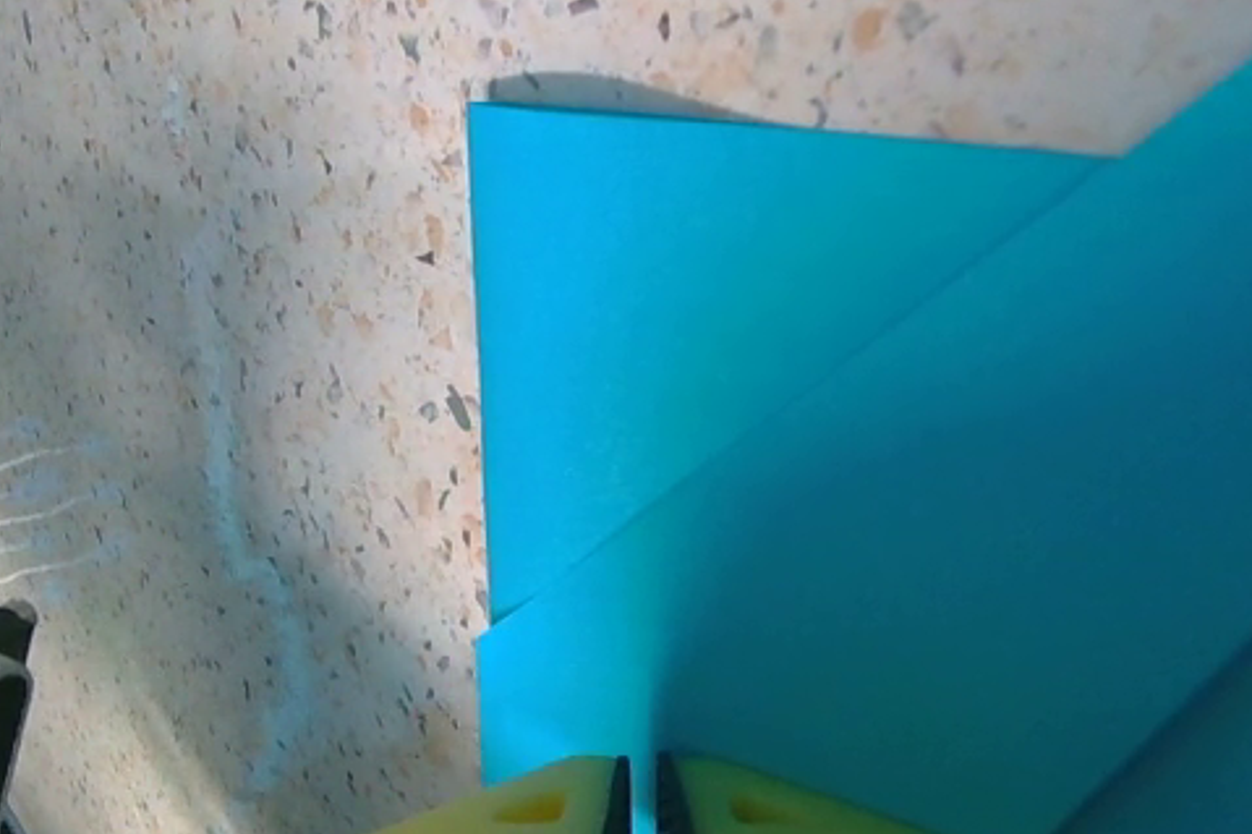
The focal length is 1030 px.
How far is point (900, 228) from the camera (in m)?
0.065
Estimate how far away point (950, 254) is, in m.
0.063
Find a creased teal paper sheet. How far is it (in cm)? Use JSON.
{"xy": [937, 597], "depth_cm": 6.8}
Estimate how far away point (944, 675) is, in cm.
6.9
